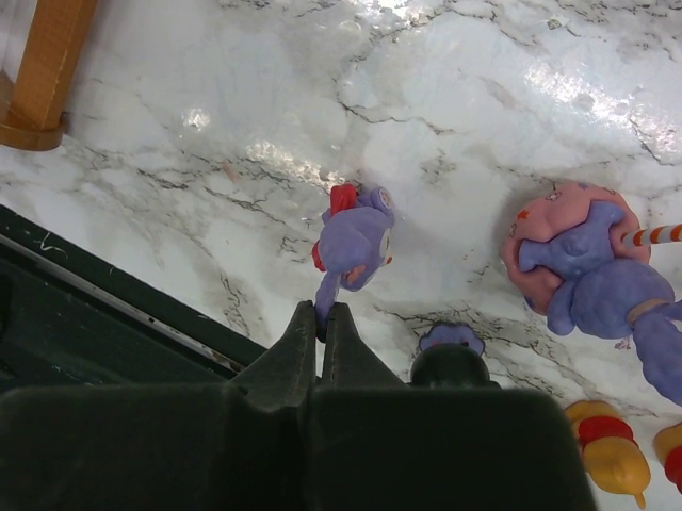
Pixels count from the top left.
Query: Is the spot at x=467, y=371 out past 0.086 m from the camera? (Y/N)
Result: Y.
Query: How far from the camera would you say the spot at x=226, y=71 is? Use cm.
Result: Approximately 20.2 cm.
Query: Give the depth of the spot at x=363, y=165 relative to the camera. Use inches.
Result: Approximately 8.1 in.
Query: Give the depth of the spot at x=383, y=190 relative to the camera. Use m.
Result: Approximately 0.205 m.
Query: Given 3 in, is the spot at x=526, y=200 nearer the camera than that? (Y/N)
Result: N.
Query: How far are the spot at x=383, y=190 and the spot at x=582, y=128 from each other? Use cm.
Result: Approximately 9.1 cm.
